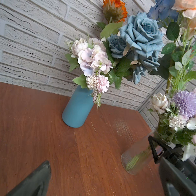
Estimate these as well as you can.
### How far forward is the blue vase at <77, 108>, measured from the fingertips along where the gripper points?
29.6 centimetres

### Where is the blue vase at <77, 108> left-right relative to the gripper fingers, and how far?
9.9 centimetres to the left

